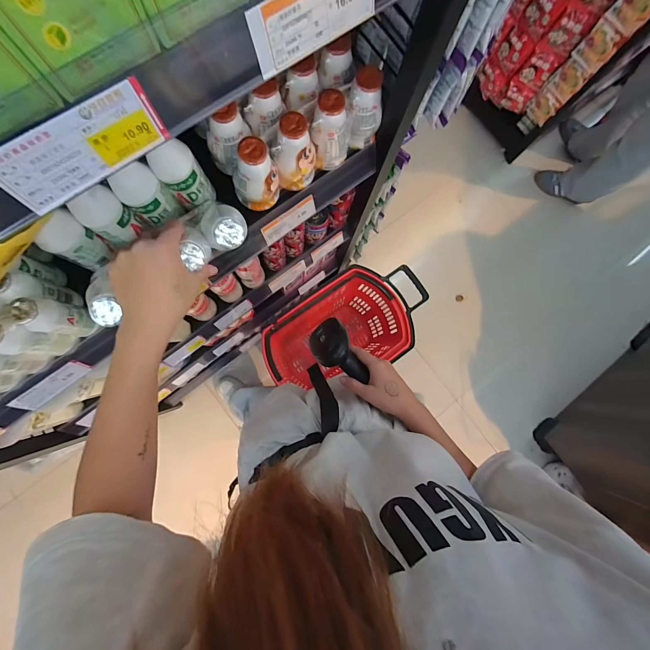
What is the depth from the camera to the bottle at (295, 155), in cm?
42.0
